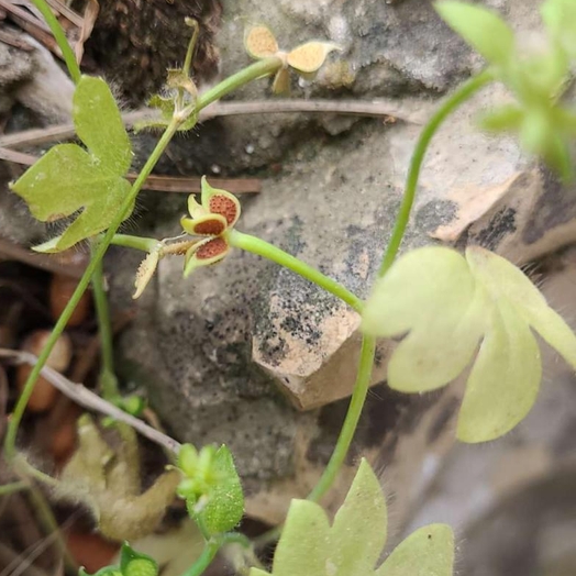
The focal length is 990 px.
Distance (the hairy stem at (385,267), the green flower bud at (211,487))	20 millimetres
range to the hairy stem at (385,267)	71 millimetres
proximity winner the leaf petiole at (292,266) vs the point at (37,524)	the leaf petiole at (292,266)
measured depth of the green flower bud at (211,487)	73 millimetres
